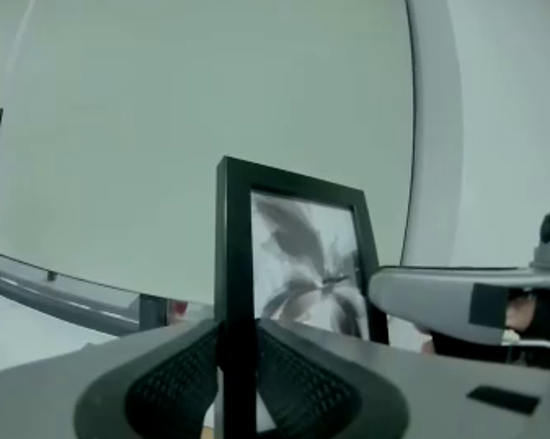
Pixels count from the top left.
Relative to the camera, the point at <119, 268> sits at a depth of 761 mm.
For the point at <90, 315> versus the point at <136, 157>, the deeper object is the point at <90, 315>.
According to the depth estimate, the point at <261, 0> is 706 mm from the camera.
